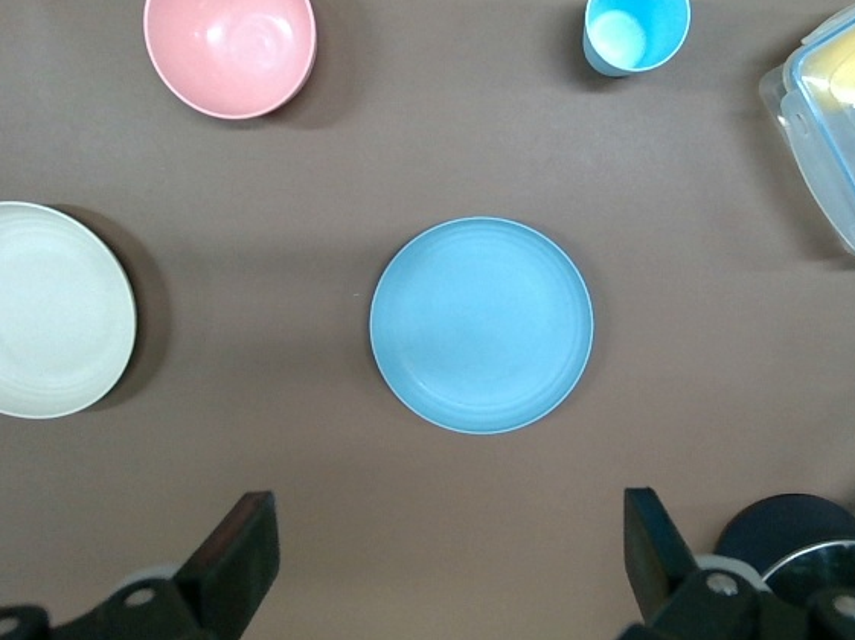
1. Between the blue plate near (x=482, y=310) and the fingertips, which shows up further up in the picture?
The blue plate near (x=482, y=310)
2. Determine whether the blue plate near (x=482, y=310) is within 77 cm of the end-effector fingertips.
Yes
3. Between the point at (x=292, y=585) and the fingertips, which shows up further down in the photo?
The point at (x=292, y=585)
